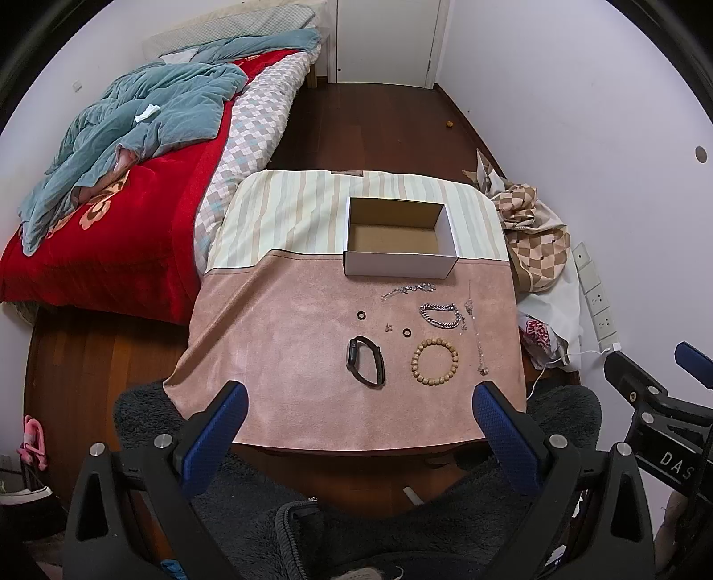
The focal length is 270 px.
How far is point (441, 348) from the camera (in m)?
0.412
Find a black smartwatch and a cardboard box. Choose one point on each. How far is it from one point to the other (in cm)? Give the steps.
Black smartwatch: at (352, 351), depth ≈ 39.3 cm
Cardboard box: at (397, 238), depth ≈ 49.6 cm
Difference across the image ≈ 20.6 cm
Depth difference = 49.6 - 39.3 = 10.3 cm
Distance = sqrt(difference across the image^2 + depth difference^2) = sqrt(20.6^2 + 10.3^2) = 23.0 cm
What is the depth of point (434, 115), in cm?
157.8
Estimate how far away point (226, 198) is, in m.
0.516
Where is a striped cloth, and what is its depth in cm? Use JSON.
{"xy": [278, 210], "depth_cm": 50.6}
